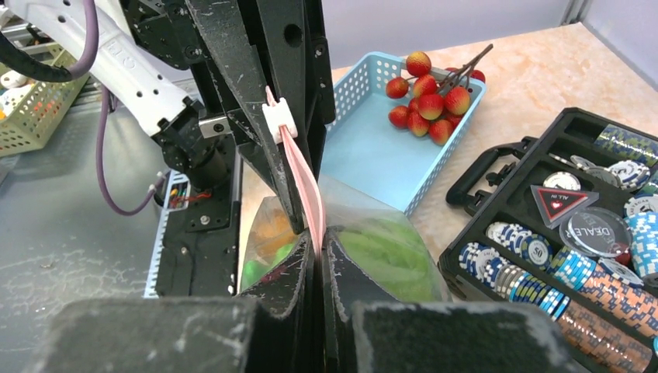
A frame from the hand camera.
How far back from the lens is point (130, 192)?
Answer: 580 millimetres
What's the spatial distance between point (152, 294) and point (289, 135)?
Answer: 430 millimetres
Measure how far point (267, 151) and point (425, 194) are from each other.
Answer: 395 millimetres
Which is farther from the spot the photo was taken from, point (425, 194) or point (409, 257)?
Answer: Point (425, 194)
From where the camera is, is point (289, 135) the more distant one compared to point (126, 77)?
Answer: No
Point (267, 151) vs point (152, 294): is the first one farther from the camera?
Answer: No
What's the length of the vector from point (126, 77) to point (409, 257)?
Answer: 400 millimetres
